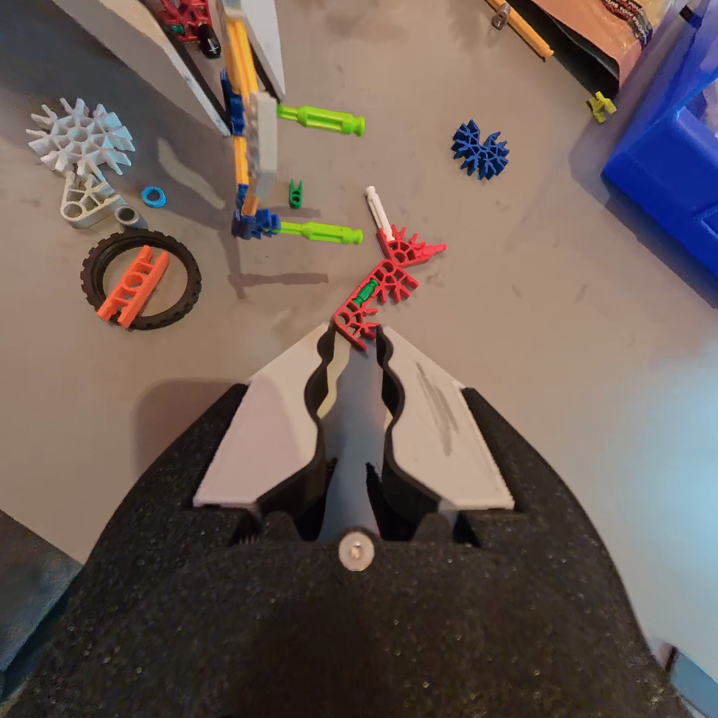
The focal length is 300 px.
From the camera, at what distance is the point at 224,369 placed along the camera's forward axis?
0.457 feet

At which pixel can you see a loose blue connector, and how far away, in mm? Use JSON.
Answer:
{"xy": [479, 149], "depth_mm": 188}

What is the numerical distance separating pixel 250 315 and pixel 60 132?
0.115 metres

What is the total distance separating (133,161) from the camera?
5.69 inches

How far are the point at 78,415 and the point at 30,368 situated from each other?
0.086 ft

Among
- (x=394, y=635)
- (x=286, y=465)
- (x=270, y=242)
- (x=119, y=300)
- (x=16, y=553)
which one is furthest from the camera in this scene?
(x=16, y=553)

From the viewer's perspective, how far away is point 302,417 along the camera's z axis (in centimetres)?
8.3

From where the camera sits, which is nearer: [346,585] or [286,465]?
[346,585]

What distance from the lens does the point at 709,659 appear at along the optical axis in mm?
173

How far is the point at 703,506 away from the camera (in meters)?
0.191

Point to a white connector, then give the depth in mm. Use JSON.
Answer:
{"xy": [79, 136], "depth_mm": 137}

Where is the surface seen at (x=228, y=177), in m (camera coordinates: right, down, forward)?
(-0.067, -0.093, 0.154)

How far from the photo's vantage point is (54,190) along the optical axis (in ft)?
0.441

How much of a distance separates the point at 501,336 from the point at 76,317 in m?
0.210

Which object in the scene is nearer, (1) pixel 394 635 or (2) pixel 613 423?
(1) pixel 394 635

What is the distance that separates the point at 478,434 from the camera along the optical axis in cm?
7.9

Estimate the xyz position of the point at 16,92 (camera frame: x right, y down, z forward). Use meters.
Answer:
(-0.155, -0.121, 0.137)

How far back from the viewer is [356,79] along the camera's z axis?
18.2 centimetres

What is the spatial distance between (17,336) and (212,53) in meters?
0.169

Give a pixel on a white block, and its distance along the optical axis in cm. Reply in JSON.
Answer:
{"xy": [266, 143], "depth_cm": 6.4}
